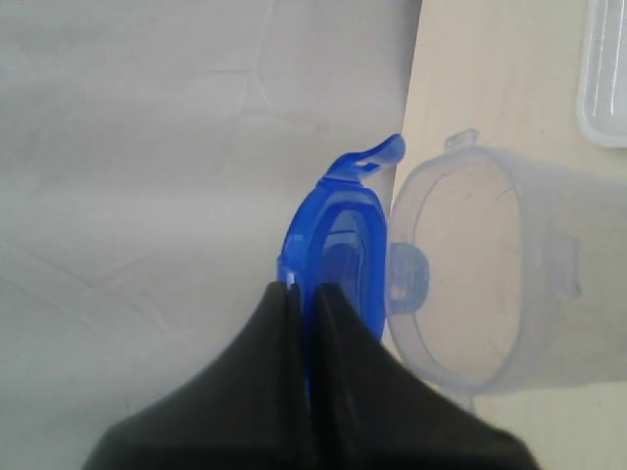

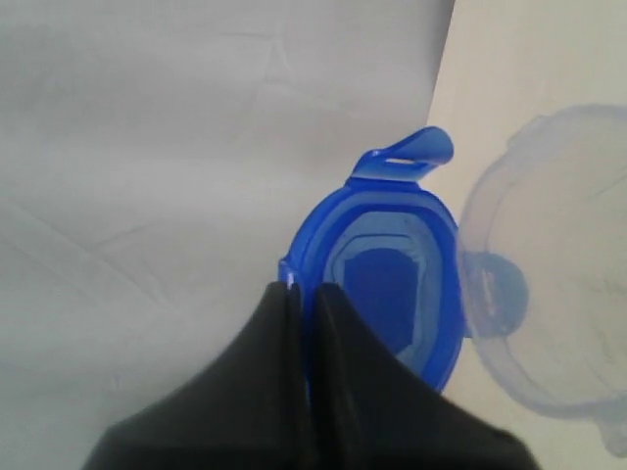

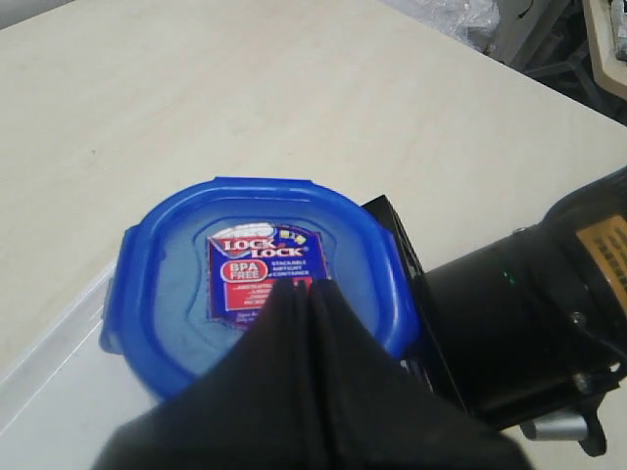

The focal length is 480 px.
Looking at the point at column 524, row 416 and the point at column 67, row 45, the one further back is the point at column 67, row 45.
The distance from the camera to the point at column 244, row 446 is 52 mm.
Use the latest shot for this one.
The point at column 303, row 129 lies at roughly 437 mm from the camera.
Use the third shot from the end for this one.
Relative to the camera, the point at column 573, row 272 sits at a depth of 311 mm.
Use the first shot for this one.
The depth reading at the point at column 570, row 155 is 322 mm.
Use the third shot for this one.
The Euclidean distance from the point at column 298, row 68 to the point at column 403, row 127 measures 124 mm.
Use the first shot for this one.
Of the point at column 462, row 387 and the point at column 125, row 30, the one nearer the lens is the point at column 462, row 387.
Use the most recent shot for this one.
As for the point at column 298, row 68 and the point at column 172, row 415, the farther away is the point at column 298, row 68.
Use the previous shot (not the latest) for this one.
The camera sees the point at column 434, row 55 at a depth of 534 mm.
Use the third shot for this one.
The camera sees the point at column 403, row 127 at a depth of 481 mm.
